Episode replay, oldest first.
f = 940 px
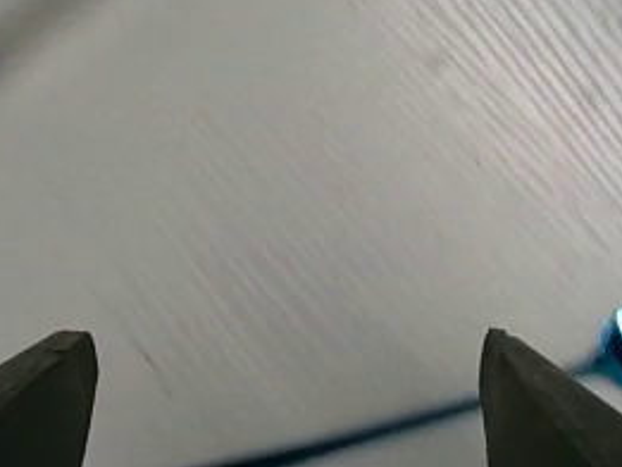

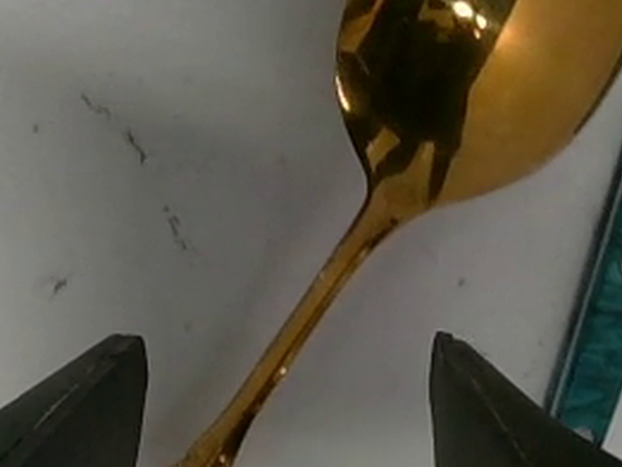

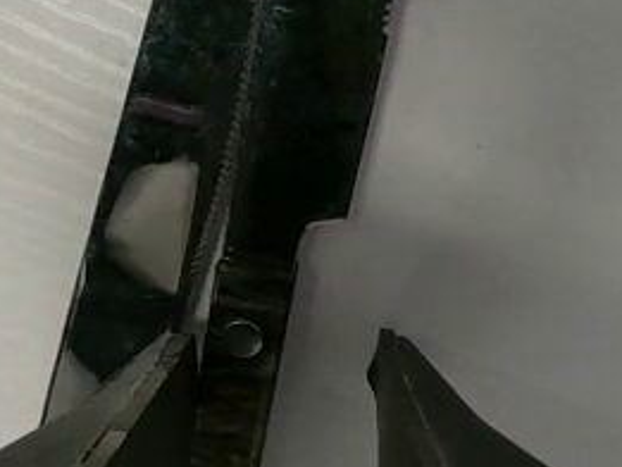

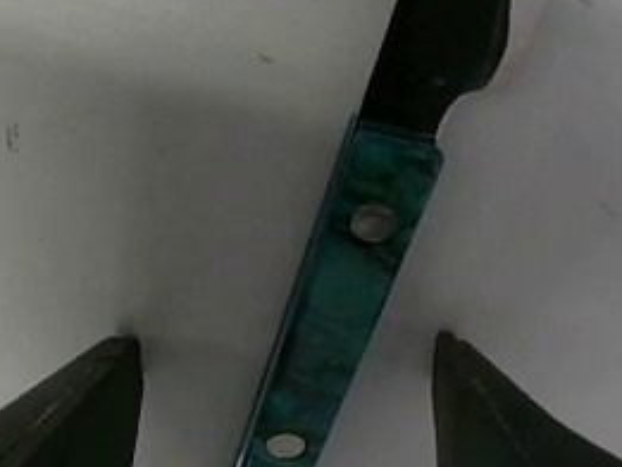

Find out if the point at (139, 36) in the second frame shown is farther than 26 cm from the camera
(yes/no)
no
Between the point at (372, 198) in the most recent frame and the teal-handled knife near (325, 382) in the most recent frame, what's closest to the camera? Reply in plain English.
The point at (372, 198) in the most recent frame is nearer the lens.
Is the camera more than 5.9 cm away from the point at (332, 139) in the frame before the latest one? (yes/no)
yes
